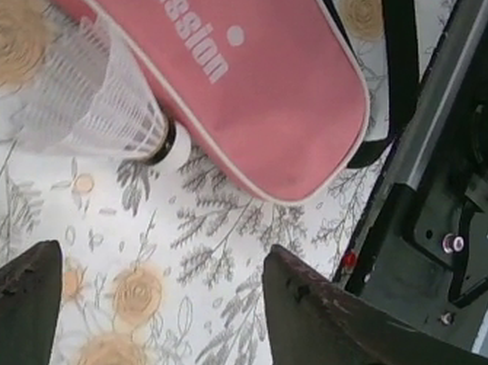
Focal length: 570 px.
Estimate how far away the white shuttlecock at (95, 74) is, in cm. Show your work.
Actual size ≈ 5.4 cm
Edge pixels: (88, 156), (100, 25)
Apparent size = sqrt((100 - 88)^2 + (156 - 25)^2) = 132 px
Depth = focal length * actual size / apparent size = 570 * 5.4 / 132 = 23.3 cm
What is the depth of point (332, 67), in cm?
31.4
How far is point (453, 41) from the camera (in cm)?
38.8
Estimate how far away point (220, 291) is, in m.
0.314
